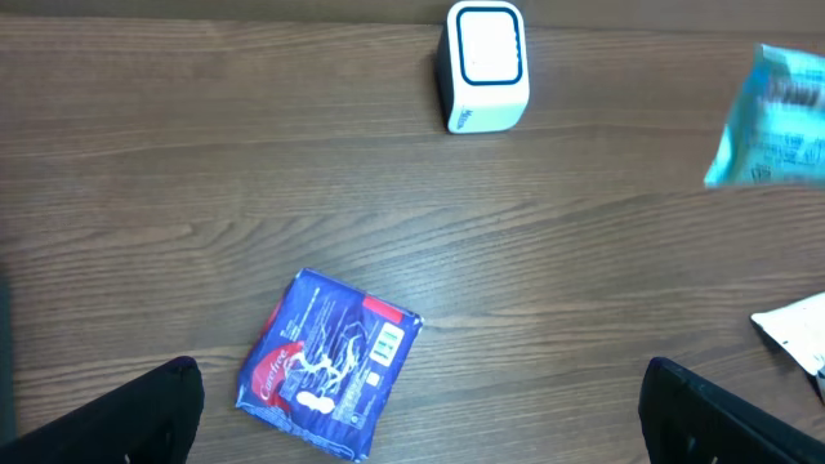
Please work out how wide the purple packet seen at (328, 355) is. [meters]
0.116 metres
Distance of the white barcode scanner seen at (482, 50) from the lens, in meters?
0.449 metres
